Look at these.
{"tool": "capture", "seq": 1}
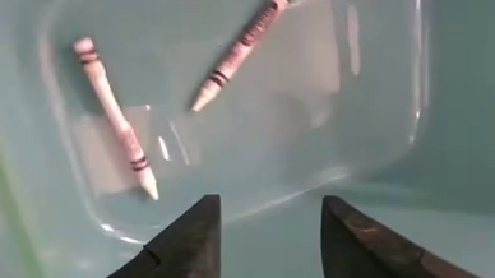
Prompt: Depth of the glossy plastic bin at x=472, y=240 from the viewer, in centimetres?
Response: about 22.7 cm

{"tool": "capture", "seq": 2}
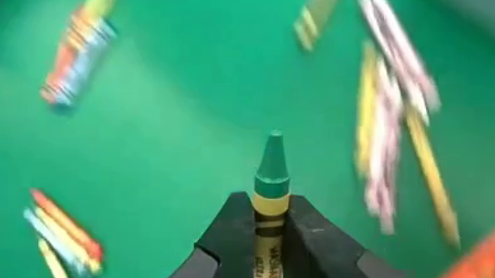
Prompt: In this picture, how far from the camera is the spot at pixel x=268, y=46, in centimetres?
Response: about 30.9 cm

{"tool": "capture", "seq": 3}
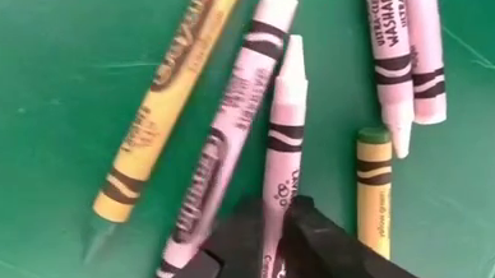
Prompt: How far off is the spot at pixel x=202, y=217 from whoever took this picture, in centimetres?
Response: about 10.2 cm

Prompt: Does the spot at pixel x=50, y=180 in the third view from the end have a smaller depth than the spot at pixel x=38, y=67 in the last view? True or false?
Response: false

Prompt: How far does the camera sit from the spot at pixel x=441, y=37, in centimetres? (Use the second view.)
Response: about 26.9 cm

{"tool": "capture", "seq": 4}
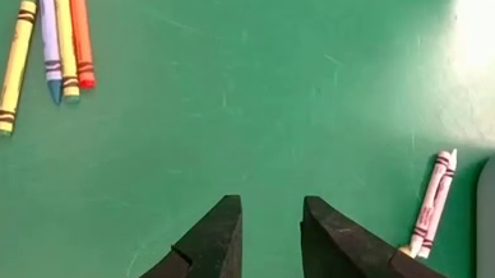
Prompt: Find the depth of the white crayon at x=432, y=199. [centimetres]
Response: about 32.2 cm

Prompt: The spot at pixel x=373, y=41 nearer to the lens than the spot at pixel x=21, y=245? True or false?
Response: false

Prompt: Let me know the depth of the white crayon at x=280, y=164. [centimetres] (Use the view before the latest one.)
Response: about 10.2 cm

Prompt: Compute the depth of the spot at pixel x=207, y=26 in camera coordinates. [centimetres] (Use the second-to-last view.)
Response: about 9.2 cm

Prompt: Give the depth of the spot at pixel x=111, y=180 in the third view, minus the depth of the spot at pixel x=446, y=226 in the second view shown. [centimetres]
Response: -15.1 cm

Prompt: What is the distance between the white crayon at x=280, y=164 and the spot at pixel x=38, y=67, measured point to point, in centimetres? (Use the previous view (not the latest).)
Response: about 5.9 cm

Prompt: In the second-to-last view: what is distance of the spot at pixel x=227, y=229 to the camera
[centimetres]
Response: about 8.3 cm

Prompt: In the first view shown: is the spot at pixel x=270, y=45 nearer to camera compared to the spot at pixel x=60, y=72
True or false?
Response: false

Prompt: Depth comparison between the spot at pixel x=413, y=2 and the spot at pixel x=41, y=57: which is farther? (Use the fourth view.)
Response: the spot at pixel x=413, y=2

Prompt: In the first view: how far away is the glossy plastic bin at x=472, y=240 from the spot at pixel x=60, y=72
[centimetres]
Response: about 23.4 cm

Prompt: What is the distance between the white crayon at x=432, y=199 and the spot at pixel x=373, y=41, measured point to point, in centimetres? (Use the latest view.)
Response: about 13.1 cm

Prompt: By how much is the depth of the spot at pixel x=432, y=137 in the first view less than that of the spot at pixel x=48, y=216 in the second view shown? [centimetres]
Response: 5.4 cm

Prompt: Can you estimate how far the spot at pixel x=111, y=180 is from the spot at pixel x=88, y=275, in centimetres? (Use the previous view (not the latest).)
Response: about 2.7 cm

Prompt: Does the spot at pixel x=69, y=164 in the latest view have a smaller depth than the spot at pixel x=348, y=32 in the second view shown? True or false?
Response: true

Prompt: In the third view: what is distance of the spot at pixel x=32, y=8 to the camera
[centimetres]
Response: about 8.8 cm

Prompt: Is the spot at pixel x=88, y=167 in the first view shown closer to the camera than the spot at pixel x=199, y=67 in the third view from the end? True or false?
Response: true

